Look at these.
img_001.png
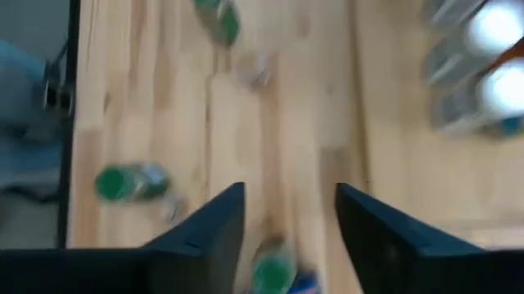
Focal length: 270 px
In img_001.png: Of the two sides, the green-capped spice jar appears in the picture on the left.
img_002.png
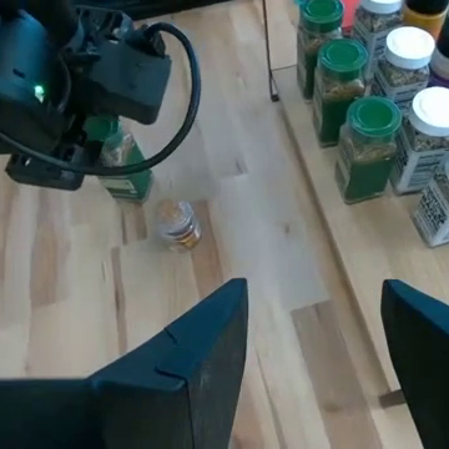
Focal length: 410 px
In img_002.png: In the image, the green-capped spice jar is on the right.
